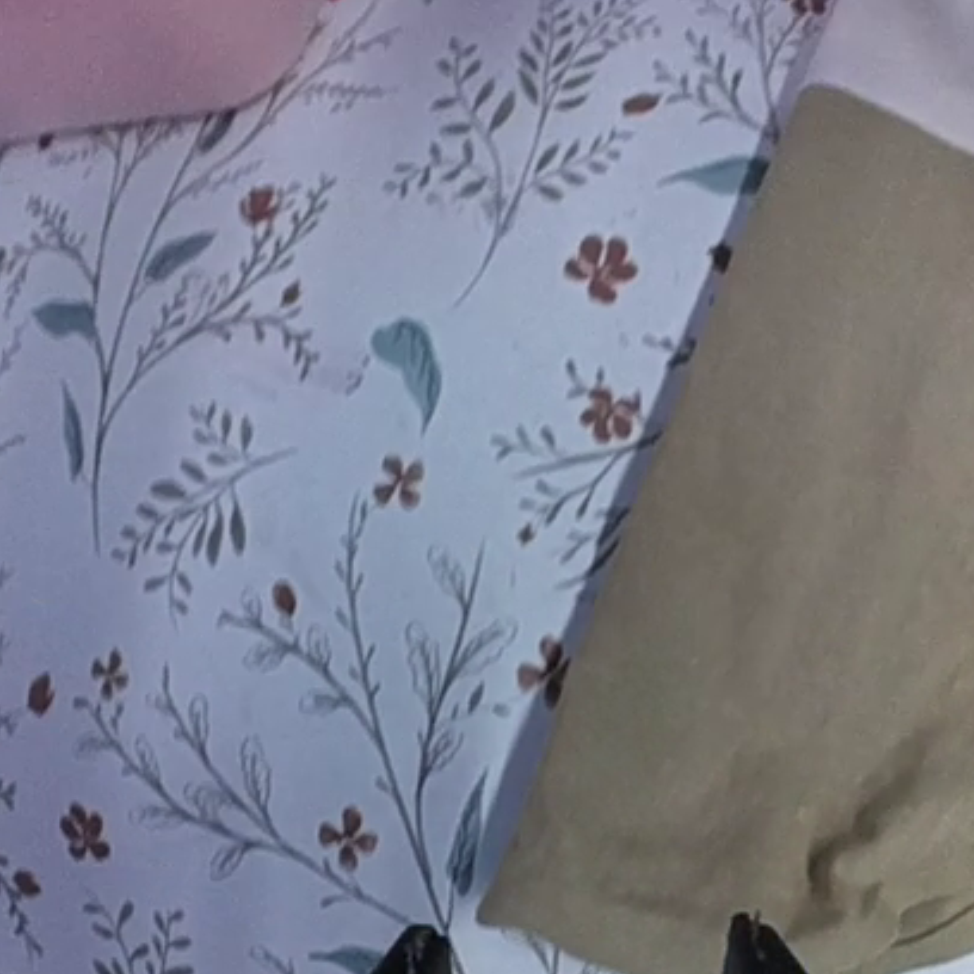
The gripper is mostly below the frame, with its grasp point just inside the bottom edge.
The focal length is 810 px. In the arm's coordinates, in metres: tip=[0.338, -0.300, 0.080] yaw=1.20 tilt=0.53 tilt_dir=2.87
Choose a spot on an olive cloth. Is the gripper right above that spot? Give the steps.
Olive cloth: pixel (951, 562)
Going straight down, the gripper lands at: (613, 815)
Gap right in the picture ≈ 0.077 m
Gap up in the picture ≈ 0.055 m
Picture right, in the arm's axes = (cos(yaw), sin(yaw)) = (cos(1.20), sin(1.20)) = (0.362, 0.932)
Picture up, in the arm's axes = (-sin(yaw), cos(yaw)) = (-0.932, 0.362)
Move = gap right × picture right + gap up × picture up = 0.077 × (0.362, 0.932) + 0.055 × (-0.932, 0.362) = (-0.023, 0.092) m
Goal = tip + move = (0.338, -0.300) + (-0.023, 0.092) = (0.315, -0.208) m
Length of the move = √((-0.023)² + 0.092²) = 0.095 m
Lined up (within 0.02 m)? 0.095 ≥ 0.02, so no
